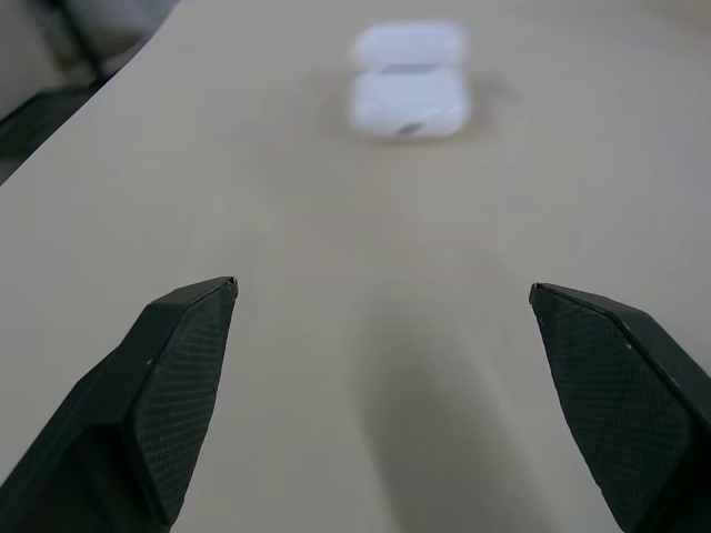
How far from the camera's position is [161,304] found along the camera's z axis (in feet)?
0.245

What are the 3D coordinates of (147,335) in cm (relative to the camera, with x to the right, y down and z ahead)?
(-3.2, 1.0, 6.7)

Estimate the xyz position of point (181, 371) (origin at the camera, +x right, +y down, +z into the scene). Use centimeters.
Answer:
(-2.7, 1.6, 7.0)

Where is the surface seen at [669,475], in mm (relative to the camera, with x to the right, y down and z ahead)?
(44, 28, 59)

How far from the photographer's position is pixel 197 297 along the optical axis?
3.12 inches

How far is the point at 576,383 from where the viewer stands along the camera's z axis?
0.269 feet

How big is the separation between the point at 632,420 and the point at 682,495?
0.011 meters

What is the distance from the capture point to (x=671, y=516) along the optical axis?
60 mm

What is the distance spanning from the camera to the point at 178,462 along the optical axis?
69mm

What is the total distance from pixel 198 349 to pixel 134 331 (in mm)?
12

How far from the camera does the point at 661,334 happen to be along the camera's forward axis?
0.224 feet

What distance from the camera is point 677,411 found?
0.191 ft

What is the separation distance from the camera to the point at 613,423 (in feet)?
0.231

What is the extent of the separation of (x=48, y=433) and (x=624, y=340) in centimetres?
8.4

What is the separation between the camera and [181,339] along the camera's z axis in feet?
0.230
